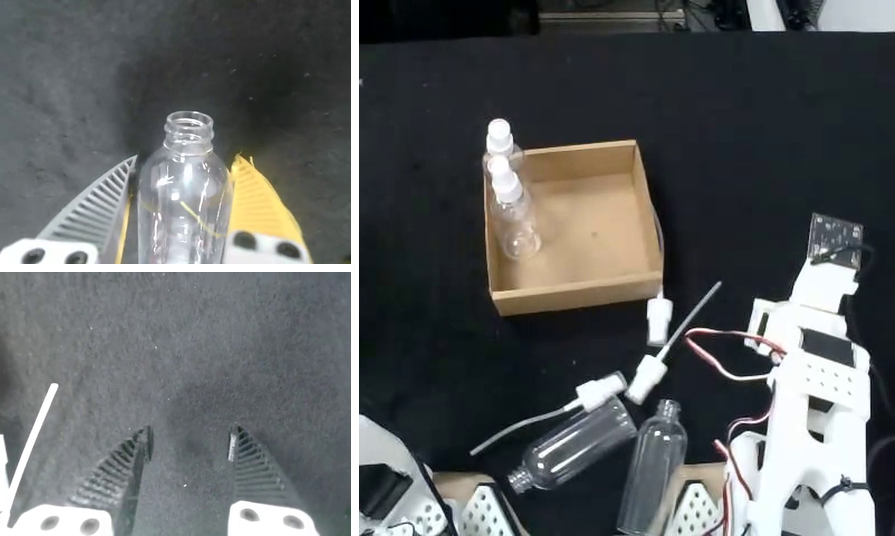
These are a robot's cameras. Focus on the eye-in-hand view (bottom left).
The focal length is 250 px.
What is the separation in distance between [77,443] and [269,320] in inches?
5.16

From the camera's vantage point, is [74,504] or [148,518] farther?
[148,518]

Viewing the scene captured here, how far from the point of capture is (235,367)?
14.2cm

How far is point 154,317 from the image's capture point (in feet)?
0.469

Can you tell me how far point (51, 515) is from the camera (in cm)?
7.5

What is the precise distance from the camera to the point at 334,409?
0.460 feet

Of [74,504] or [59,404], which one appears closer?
[74,504]

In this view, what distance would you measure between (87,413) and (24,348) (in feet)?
0.174

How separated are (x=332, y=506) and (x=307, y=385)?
0.232 ft

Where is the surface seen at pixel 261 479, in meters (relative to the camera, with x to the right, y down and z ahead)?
(0.033, 0.029, 0.091)

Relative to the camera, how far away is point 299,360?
140mm

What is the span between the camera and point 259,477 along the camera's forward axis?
0.302 feet

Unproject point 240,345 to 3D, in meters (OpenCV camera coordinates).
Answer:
(0.039, -0.031, 0.142)

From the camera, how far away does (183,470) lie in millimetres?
146

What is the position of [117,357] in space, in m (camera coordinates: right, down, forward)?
(-0.032, -0.025, 0.145)

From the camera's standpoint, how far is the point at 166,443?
0.146 m

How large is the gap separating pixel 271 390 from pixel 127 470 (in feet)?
0.302

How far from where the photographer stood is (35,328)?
146 mm

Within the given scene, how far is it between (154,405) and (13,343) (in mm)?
91

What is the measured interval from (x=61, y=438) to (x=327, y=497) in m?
0.157
